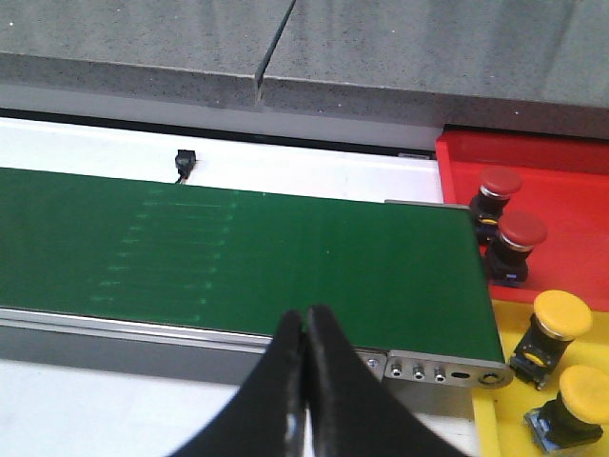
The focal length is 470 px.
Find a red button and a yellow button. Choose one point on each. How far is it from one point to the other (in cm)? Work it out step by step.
Red button: pixel (520, 228), depth ≈ 38.2 cm
Yellow button: pixel (584, 385), depth ≈ 28.8 cm
Difference in the image plane ≈ 9.4 cm
Depth difference = 38.2 - 28.8 = 9.4 cm
Straight-line distance = √(difference in the image plane² + depth difference²) = √(9.4² + 9.4²) = 13.3 cm
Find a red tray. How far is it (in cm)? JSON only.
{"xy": [563, 171], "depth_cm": 56.5}
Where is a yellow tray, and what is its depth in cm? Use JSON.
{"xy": [504, 435], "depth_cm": 33.8}
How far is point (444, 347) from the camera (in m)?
0.31
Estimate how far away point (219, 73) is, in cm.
53.6
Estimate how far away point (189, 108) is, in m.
0.59
